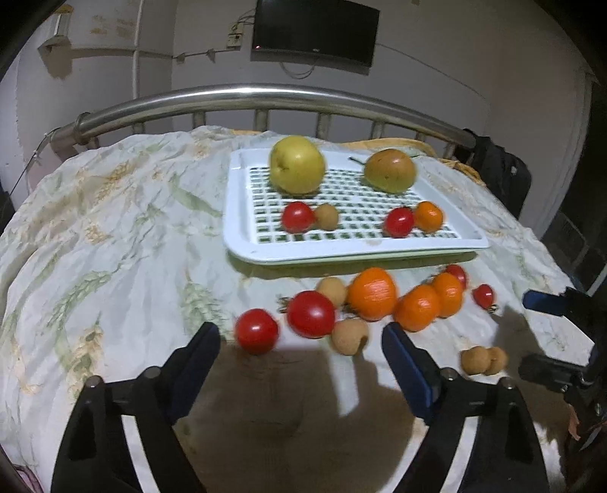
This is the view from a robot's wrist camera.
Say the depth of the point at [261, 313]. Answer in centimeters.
~14.1 centimeters
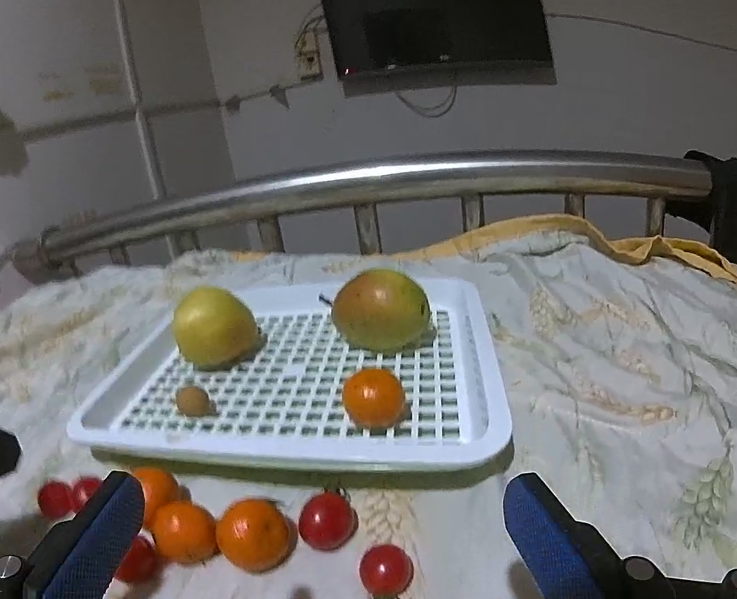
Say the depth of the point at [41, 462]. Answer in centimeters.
~26.6 centimeters
